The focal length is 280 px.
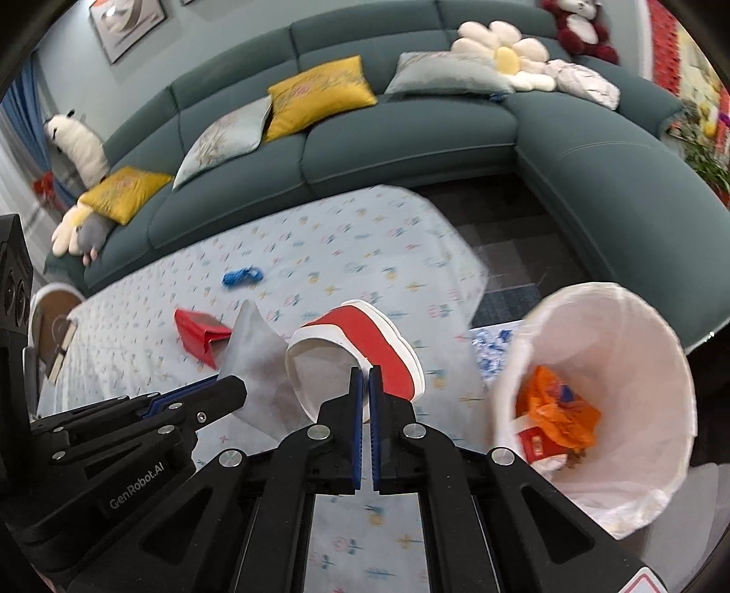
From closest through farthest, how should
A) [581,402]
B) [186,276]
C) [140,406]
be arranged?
[140,406] < [581,402] < [186,276]

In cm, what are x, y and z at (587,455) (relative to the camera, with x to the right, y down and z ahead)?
(31.3, 20.9, 26.7)

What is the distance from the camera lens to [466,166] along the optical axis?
0.782m

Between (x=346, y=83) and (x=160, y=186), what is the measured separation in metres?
1.055

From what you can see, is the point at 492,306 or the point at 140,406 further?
the point at 492,306

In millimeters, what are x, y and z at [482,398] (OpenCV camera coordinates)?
(101, 79, 223)

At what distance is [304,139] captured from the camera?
83.3 cm

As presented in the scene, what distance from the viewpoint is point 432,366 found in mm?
252

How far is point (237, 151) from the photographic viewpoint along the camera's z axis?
824 mm

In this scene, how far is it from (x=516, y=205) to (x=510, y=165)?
0.760 feet

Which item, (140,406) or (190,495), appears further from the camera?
(140,406)

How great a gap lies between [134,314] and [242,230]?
29.3cm

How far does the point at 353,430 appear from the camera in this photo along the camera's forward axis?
83 millimetres

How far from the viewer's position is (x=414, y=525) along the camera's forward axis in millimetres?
175

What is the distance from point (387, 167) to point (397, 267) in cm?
57.0

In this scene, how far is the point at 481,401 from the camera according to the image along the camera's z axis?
222 millimetres

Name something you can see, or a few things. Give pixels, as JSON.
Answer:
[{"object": "red paper cup", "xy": [361, 351]}, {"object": "bin", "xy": [607, 411]}]

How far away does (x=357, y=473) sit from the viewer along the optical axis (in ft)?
0.221
